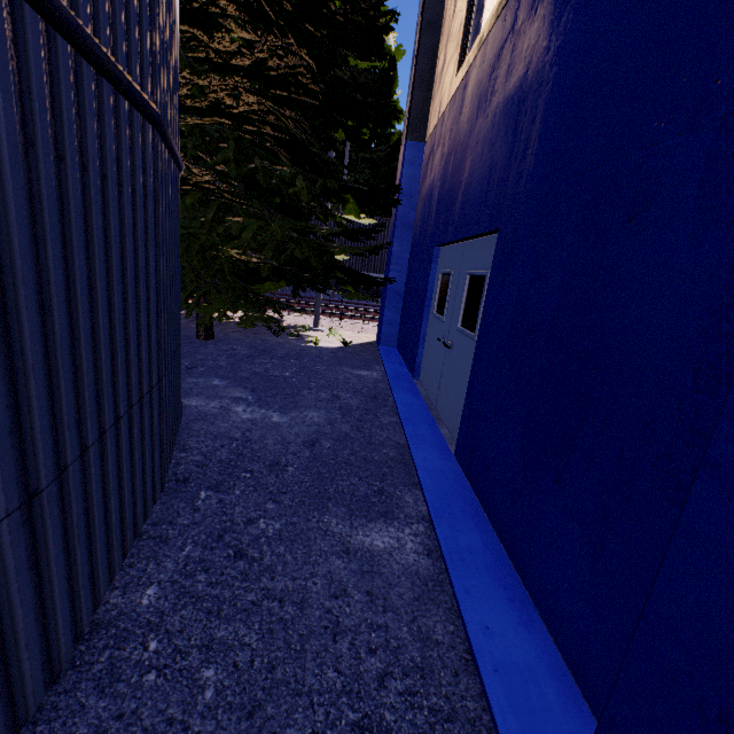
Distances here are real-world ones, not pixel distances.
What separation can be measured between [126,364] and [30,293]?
934 mm

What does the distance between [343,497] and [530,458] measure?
1635 mm

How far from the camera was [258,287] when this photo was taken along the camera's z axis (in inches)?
446

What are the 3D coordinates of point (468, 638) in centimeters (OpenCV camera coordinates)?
(59, 156, 212)

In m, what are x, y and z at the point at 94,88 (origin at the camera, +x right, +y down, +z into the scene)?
(-1.25, -1.28, 1.68)

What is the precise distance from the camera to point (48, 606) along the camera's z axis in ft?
5.24

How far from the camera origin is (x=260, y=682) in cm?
179

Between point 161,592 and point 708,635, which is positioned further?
point 161,592

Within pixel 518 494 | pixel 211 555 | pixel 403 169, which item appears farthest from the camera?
pixel 403 169

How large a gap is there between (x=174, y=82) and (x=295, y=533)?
402 cm

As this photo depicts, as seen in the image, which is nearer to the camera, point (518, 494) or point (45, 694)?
point (45, 694)

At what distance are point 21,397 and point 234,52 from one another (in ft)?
17.0

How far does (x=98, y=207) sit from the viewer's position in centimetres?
178

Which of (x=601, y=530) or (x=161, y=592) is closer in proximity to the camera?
(x=601, y=530)

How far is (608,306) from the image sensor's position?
1980 mm

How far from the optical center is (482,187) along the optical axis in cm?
427

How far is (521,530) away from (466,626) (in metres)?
0.78

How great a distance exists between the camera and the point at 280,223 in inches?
265

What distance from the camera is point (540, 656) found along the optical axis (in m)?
2.04

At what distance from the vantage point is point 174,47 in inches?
127

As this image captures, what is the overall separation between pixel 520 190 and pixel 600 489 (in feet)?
8.44

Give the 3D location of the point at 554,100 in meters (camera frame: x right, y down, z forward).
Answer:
(1.43, -2.04, 2.80)

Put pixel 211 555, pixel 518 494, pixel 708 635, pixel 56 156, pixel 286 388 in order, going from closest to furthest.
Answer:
pixel 708 635 < pixel 56 156 < pixel 211 555 < pixel 518 494 < pixel 286 388
